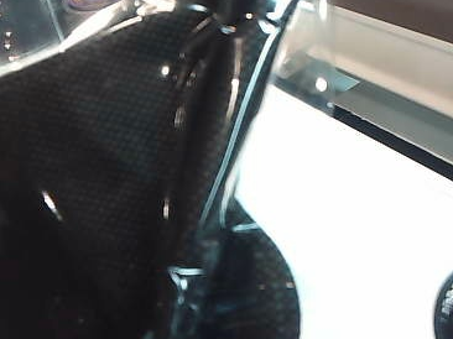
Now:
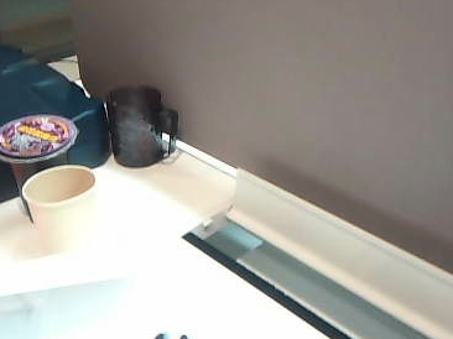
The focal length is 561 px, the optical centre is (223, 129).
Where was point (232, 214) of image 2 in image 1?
[326, 56]
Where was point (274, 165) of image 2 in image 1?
out of view
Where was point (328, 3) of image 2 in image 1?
out of view
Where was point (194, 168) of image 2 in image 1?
hidden
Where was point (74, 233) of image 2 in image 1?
hidden
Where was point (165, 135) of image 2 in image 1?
out of view
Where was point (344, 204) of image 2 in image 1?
[446, 25]
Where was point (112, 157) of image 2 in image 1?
hidden
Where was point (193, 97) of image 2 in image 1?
out of view
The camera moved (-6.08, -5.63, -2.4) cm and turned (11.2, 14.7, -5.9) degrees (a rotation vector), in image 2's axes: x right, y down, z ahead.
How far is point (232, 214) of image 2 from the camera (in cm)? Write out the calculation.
Same point in image 1: (326, 56)
Lens distortion: small
Corrected for the turn = (326, 56) rotated by (-11.2, -14.7, 5.9) degrees = (182, 170)
Parallax in x = 182 − 232 = -50 px
Pixels from centre = 182 − 223 = -41 px
Depth = (focal length × move right − pixels from centre × move ahead) ÷ parallax = (561 × (-6.08) − (-41) × (-2.4)) ÷ (-50) = (-3410.88 − 98.4) ÷ (-50) = -3509.28 ÷ (-50) = 70.2 cm
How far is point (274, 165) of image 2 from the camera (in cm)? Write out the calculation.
Same point in image 1: out of view, so can't triangulate
Depth ≈ 69.2 cm
